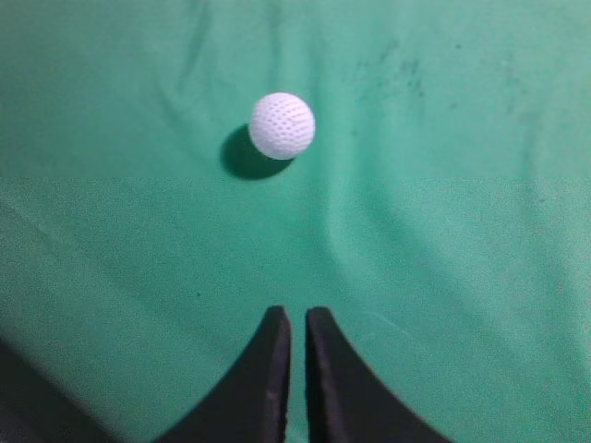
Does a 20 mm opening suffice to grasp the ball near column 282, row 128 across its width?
no
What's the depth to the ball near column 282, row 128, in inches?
9.8 in
